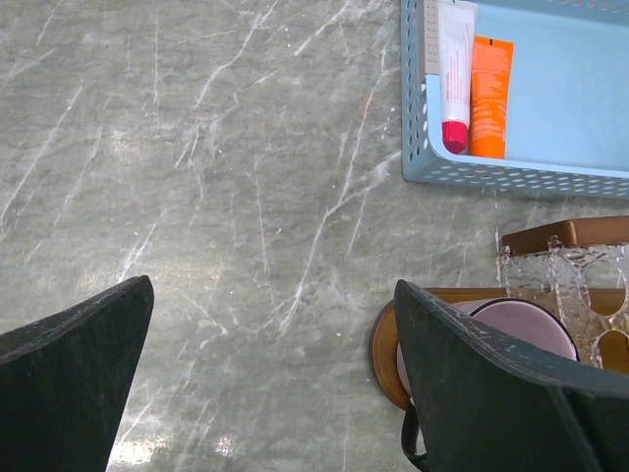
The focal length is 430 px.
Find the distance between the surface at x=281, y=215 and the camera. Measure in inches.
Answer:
The surface at x=281, y=215 sits 14.1in from the camera.
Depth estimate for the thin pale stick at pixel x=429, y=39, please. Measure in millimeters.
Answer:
The thin pale stick at pixel x=429, y=39 has a depth from the camera of 339mm.
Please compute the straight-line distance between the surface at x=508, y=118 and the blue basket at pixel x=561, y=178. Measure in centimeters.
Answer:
distance from the surface at x=508, y=118 to the blue basket at pixel x=561, y=178 is roughly 10.3cm
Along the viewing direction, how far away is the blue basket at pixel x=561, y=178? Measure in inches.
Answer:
The camera sees the blue basket at pixel x=561, y=178 at a depth of 13.5in.
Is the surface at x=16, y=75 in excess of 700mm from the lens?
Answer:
No.
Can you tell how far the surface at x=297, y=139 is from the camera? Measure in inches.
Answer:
The distance between the lens and the surface at x=297, y=139 is 14.7in.
